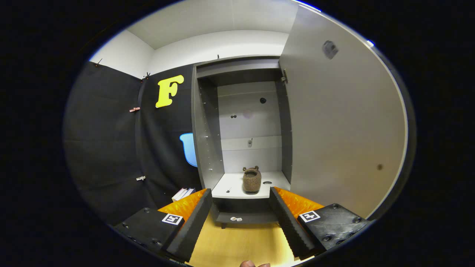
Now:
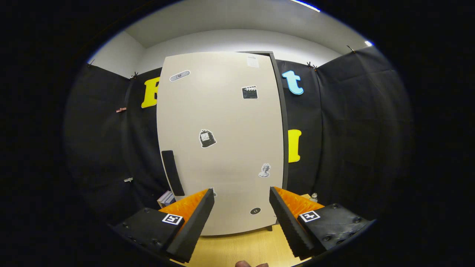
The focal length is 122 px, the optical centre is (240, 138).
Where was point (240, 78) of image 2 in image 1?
moved
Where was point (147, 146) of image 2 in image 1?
[161, 145]
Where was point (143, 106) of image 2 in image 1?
[158, 106]
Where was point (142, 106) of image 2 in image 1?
[156, 105]
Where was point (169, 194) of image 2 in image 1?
[183, 191]
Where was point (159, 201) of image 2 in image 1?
[174, 198]
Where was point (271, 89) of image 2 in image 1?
moved
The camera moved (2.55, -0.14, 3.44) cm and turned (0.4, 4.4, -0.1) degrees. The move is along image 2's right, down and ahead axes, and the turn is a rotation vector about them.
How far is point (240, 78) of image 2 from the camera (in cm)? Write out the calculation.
Same point in image 1: it moved, so can't triangulate
Estimated depth ≈ 30.3 cm
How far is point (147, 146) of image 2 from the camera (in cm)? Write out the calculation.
Same point in image 1: (161, 145)
Lens distortion: too large to triangulate
Estimated depth ≈ 70.8 cm
